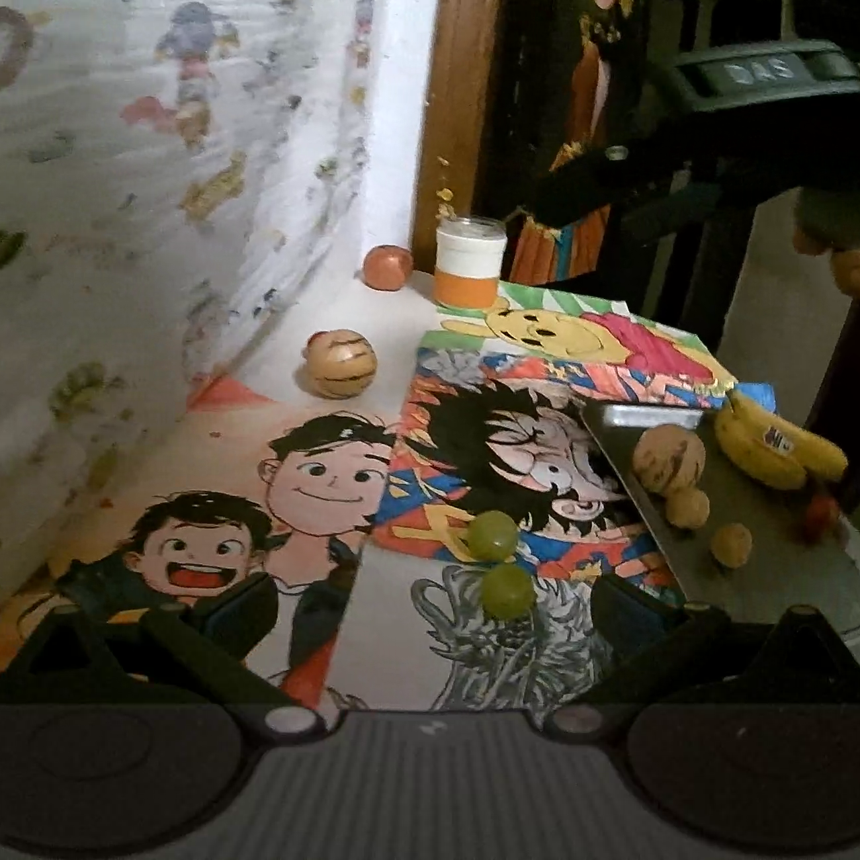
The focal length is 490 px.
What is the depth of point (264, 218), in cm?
33.6
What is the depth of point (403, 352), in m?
0.46
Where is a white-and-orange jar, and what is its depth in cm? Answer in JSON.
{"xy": [470, 270], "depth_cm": 55.6}
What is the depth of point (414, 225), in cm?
64.1
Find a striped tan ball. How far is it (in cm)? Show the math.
Location: (340, 363)
Endpoints: (303, 355), (375, 373)
Size in pixels = √((375 - 303)² + (373 - 355)²) = 74 px
Physical size ≈ 5.6 cm
Distance from the camera = focal length × physical size / size in pixels = 490 × 5.6 / 74 = 37.1 cm
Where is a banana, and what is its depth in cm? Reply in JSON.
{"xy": [773, 443], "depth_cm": 34.8}
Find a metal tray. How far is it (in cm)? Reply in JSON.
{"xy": [780, 569], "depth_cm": 26.3}
